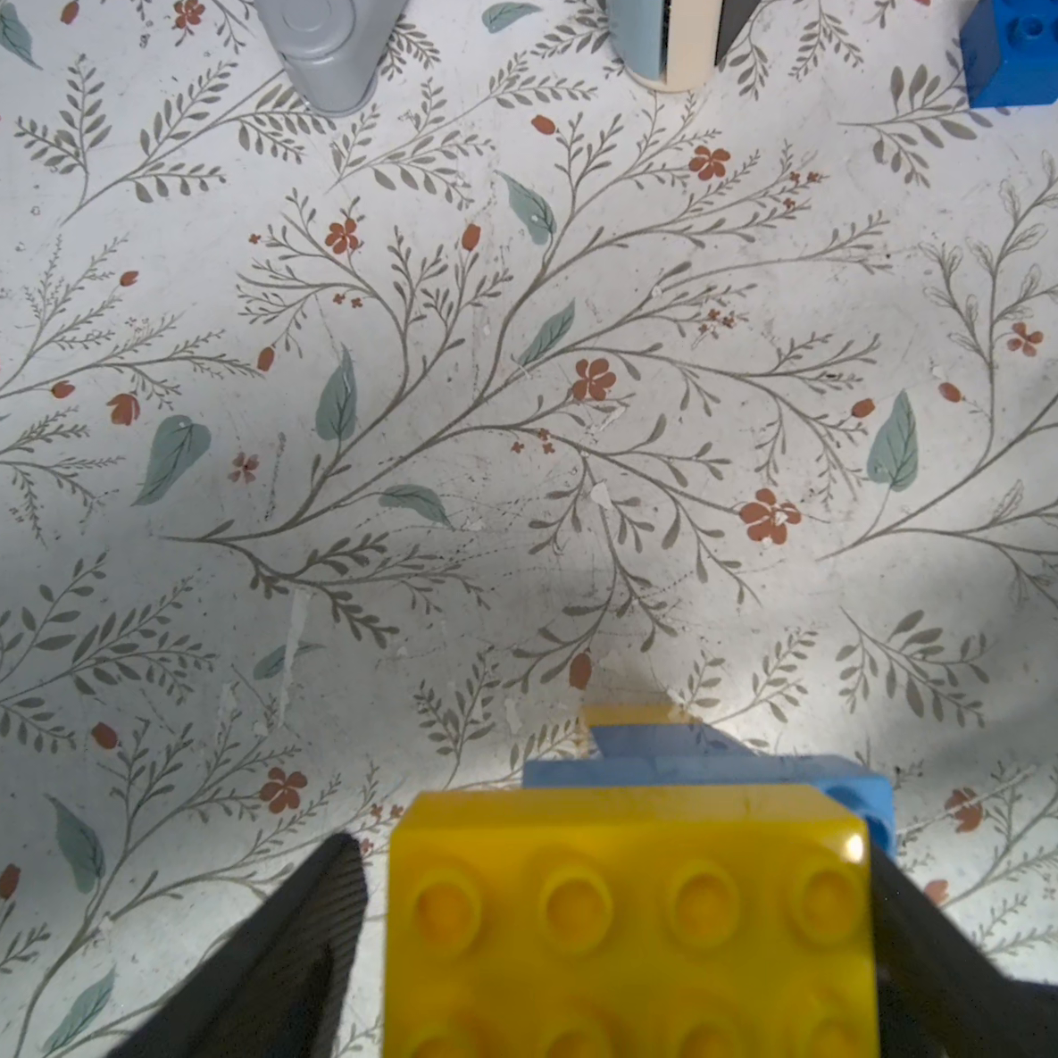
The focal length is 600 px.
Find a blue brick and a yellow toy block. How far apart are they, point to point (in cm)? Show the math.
Blue brick: at (1026, 42), depth ≈ 20.7 cm
Yellow toy block: at (628, 916), depth ≈ 7.2 cm
Difference across the image ≈ 24.7 cm
Depth difference = 20.7 - 7.2 = 13.5 cm
Distance = sqrt(difference across the image^2 + depth difference^2) = sqrt(24.7^2 + 13.5^2) = 28.1 cm
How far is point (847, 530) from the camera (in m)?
0.20
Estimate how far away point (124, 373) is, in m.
0.22
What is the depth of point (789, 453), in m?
0.21
